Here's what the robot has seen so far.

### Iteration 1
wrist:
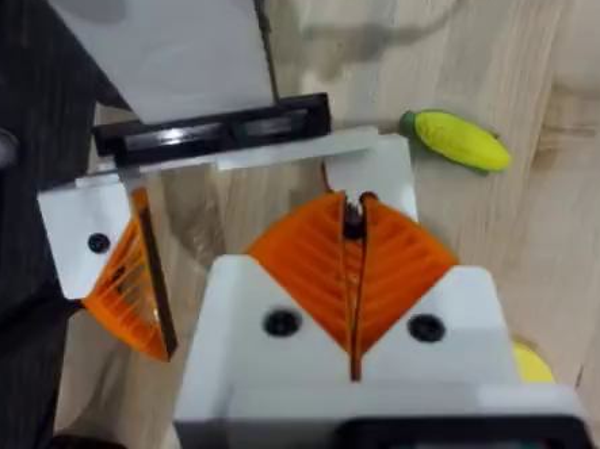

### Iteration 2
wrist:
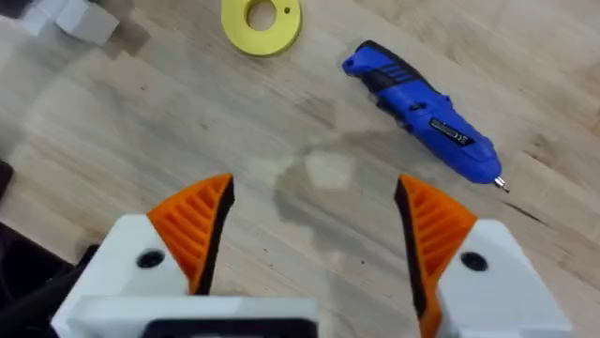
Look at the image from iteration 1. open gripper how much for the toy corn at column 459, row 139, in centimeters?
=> 3.4 centimeters.
